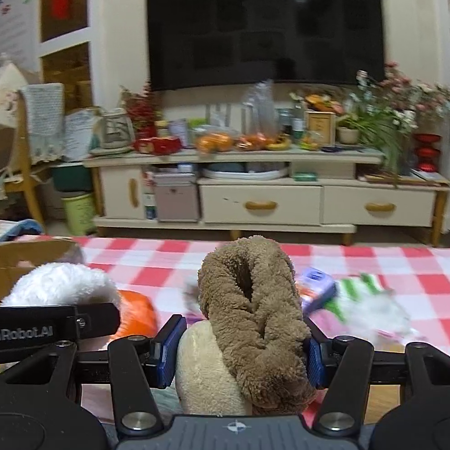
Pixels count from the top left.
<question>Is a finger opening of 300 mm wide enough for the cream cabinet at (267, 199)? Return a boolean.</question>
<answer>True</answer>
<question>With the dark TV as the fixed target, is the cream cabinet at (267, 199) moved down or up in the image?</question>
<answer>Up.</answer>
